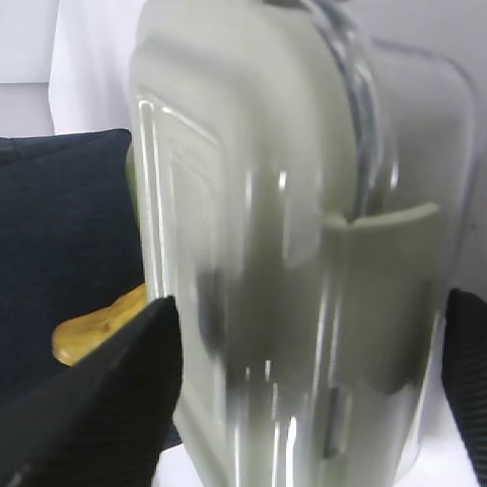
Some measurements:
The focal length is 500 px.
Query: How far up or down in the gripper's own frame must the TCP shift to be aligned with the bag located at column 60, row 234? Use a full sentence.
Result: In gripper coordinates, the vertical correction needed to align with the bag located at column 60, row 234 is 67 mm down.
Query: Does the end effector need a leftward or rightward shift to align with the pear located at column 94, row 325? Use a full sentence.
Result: The lateral correction needed for the pear located at column 94, row 325 is to the left.
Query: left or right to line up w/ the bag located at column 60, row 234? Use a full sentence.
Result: In this image, the bag located at column 60, row 234 sits on the gripper's left.
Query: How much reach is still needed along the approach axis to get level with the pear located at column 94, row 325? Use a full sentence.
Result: Looking down the gripper's axis, the fingertips are behind the pear located at column 94, row 325 by 143 mm.
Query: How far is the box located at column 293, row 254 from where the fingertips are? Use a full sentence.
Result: The box located at column 293, row 254 lies roughly 39 mm from the fingertips.
